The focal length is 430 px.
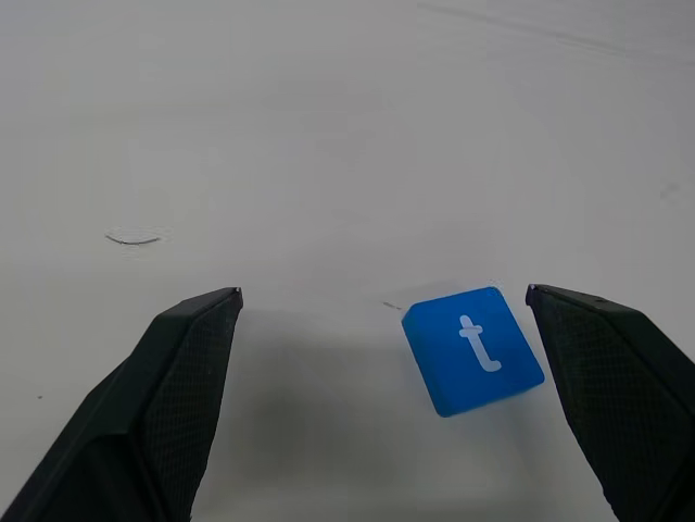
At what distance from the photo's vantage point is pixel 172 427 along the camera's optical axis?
65 mm

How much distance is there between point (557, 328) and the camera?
9.1 centimetres

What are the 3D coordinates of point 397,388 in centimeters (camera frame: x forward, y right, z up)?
(12.0, 1.6, -3.6)

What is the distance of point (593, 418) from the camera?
0.077 metres

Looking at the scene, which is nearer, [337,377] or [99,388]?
[99,388]

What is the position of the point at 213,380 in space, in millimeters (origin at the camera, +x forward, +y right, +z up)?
(84, -25, -24)

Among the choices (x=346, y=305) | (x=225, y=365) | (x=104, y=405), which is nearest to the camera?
(x=104, y=405)

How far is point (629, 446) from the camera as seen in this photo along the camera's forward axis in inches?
2.66

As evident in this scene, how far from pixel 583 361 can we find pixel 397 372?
53mm

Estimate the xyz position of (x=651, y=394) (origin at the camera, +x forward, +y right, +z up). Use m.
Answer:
(0.063, 0.046, -0.020)

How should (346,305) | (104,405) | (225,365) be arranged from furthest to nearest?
(346,305), (225,365), (104,405)

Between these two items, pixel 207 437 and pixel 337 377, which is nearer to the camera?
pixel 207 437

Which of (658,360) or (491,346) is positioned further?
(491,346)

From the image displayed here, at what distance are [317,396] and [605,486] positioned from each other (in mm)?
64

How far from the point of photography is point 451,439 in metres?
0.115

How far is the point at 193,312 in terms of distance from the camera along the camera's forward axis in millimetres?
78

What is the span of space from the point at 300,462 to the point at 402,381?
0.038 meters

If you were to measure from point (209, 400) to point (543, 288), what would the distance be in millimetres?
77

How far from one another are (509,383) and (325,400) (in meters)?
0.049

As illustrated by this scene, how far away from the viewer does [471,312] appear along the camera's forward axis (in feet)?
0.399

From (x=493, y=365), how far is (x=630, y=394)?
0.048 m

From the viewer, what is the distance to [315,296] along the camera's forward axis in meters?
0.130

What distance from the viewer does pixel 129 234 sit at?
0.444ft
